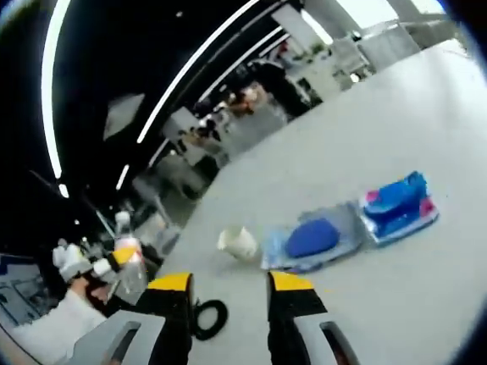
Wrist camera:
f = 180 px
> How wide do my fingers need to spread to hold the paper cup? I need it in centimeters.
6.4 cm
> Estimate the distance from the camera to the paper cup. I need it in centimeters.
35.5 cm
